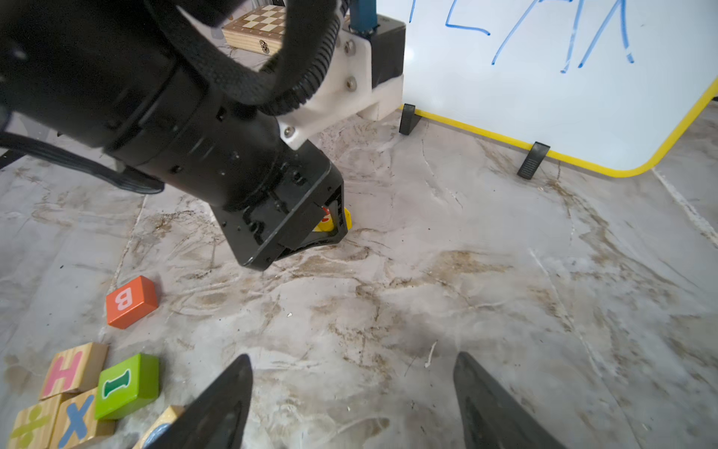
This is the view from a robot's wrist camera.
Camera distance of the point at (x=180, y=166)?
10.0 centimetres
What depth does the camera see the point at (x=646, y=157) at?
20.1 centimetres
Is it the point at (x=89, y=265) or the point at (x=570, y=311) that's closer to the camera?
the point at (x=570, y=311)
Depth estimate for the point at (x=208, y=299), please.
21.9 centimetres
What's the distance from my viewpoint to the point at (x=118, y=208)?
29.6 centimetres
